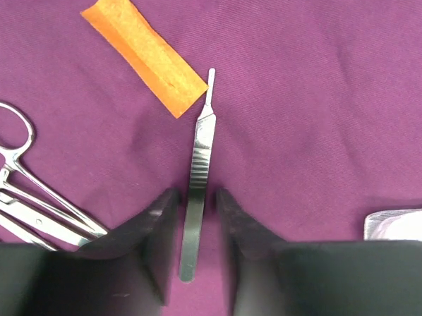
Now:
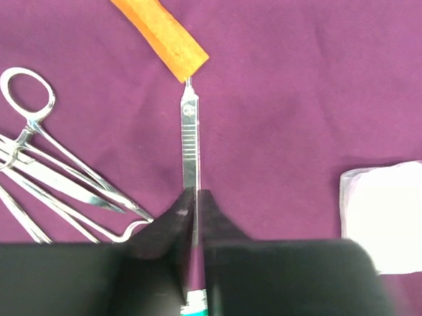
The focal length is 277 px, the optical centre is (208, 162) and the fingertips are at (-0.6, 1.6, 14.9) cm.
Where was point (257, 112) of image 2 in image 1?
[267, 147]
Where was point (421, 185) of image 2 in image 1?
out of view
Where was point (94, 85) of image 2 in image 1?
[78, 119]
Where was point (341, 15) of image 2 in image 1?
[371, 35]
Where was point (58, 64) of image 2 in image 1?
[36, 96]
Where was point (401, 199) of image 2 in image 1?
out of view
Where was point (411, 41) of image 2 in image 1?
out of view
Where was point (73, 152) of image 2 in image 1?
[58, 190]
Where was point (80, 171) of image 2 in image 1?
[66, 210]
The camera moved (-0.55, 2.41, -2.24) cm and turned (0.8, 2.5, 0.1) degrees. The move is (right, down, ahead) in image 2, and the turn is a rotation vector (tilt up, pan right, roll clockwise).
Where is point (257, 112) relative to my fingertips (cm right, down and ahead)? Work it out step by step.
Match in image 1: (267, 147)
Lens distortion: small
With the camera's turn undone = (267, 147) rotated by (-0.8, -2.5, -0.1) degrees = (254, 151)
Parallax in y = 151 - 112 = 39 px
Pixels from centre = 151 - 162 = -11 px
Depth = (focal length * move down - pixels from centre * move ahead) / parallax = (277 * 2.41 - (-11) * (-2.24)) / 39 = (667.57 - 24.64) / 39 = 642.93 / 39 = 16.5 cm
Right of the camera = (x - centre x) * depth / focal length = (257 - 208) * 16.5 / 277 = 2.9 cm
Down from the camera = (y - centre y) * depth / focal length = (112 - 162) * 16.5 / 277 = -3.0 cm
Offset = (right, down, depth) - fingertips = (2.9, -3.0, 16.5) - (-0.6, 1.6, 14.9) = (3.5, -4.6, 1.6) cm
If I closed now, would that point be between the fingertips? no
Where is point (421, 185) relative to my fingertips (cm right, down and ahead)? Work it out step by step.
Match in image 1: out of view, so can't triangulate
Estimated depth ~ 16.4 cm
Right of the camera ~ 12.8 cm
Down from the camera ~ 1.3 cm
Offset = (right, down, depth) - fingertips = (12.8, 1.3, 16.4) - (-0.6, 1.6, 14.9) = (13.4, -0.3, 1.5) cm
If I closed now, would that point be between the fingertips? no
